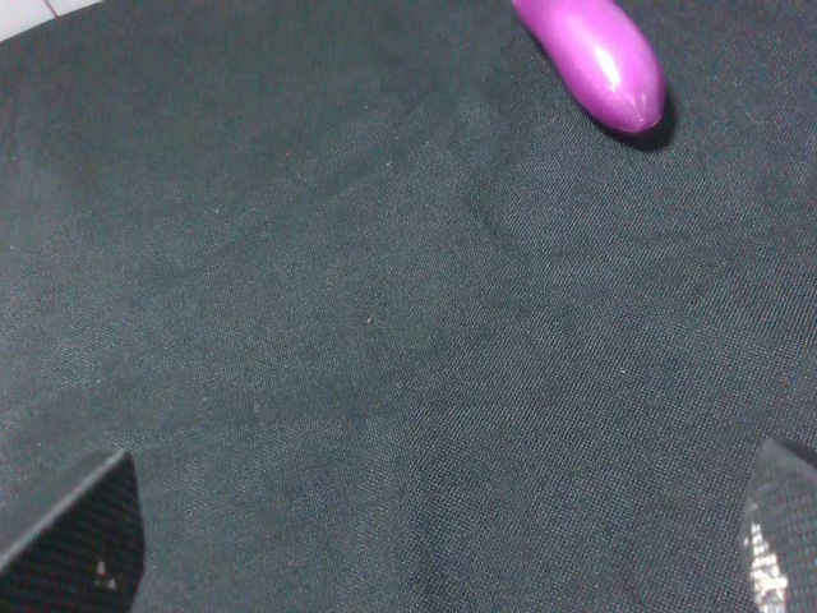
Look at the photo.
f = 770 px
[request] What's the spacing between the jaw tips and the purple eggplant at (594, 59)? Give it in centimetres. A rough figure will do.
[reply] 37 centimetres
